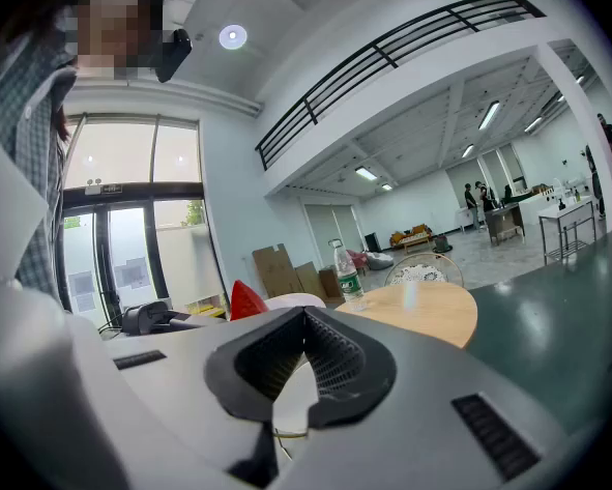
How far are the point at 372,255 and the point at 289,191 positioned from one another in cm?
300.3

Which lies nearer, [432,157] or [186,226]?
[186,226]

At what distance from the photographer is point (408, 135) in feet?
7.203

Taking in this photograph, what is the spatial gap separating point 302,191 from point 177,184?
9.276 feet

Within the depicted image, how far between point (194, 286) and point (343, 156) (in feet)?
11.502

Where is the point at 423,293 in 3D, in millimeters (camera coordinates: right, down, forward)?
(453, 196, 521)

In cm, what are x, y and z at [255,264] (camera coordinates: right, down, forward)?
(-80.5, 31.9, 242.9)

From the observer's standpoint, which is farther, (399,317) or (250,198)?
(250,198)

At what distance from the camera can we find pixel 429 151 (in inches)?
119.83

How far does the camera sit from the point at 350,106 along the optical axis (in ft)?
5.044

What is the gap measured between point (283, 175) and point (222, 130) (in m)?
1.819

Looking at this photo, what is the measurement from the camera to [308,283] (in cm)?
326.5

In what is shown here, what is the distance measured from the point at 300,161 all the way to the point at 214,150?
1.726m

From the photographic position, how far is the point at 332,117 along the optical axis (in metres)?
1.726

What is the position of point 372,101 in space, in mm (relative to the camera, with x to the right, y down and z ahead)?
(809, -1710, 1361)

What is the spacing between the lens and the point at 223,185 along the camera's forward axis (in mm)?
2444

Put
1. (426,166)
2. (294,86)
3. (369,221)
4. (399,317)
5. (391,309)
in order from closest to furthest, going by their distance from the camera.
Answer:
(399,317), (391,309), (294,86), (426,166), (369,221)

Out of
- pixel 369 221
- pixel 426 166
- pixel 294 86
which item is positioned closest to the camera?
pixel 294 86

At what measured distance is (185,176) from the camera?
7.658 ft

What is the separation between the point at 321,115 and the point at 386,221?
5048mm

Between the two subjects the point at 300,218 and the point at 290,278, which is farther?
the point at 300,218

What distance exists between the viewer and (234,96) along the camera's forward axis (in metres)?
2.370

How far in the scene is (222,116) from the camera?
8.525 feet
